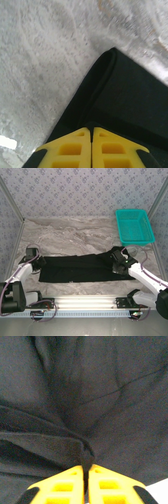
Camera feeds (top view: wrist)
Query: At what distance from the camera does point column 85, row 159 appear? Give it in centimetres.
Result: Maybe 5.7 centimeters.
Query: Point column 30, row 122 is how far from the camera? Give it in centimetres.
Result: The depth is 11.5 centimeters.
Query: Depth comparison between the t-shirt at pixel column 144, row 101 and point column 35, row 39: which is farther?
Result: The t-shirt at pixel column 144, row 101.
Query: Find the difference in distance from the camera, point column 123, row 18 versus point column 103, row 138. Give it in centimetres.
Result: Just about 5.7 centimeters.
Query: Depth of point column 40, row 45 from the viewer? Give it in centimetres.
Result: It's about 11.3 centimeters away.
